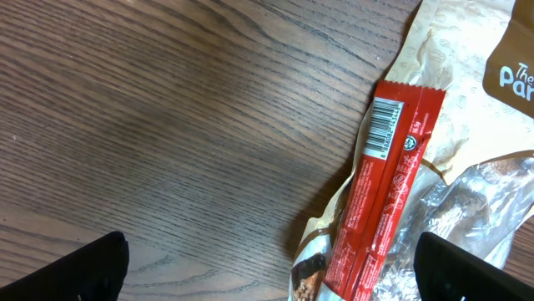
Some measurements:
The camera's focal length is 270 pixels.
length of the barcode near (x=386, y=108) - 3 centimeters
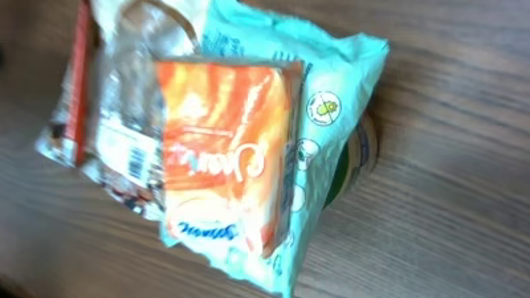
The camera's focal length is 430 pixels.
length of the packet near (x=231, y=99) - 8 centimeters
